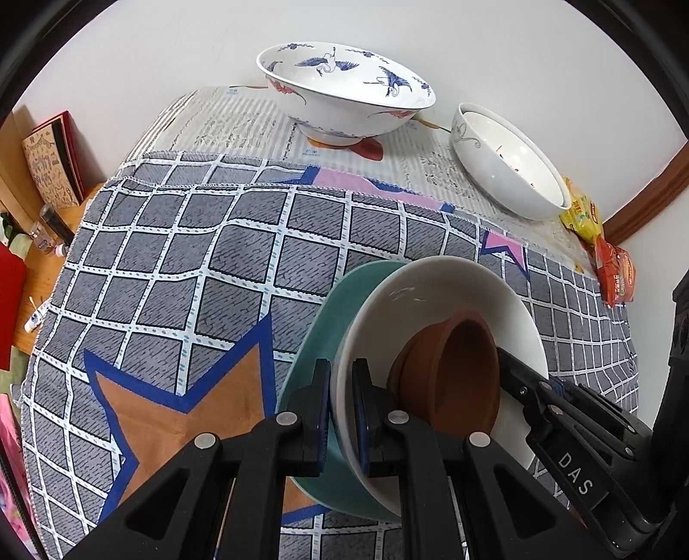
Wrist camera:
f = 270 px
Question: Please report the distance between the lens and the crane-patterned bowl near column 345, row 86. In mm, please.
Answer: 249mm.

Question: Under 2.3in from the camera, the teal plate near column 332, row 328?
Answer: No.

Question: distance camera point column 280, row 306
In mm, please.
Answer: 161mm.

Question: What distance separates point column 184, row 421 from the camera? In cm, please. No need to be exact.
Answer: 11cm.

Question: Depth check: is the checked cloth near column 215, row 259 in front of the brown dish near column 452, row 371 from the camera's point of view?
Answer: No.

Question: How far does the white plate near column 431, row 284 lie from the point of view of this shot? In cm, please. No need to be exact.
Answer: 13cm.

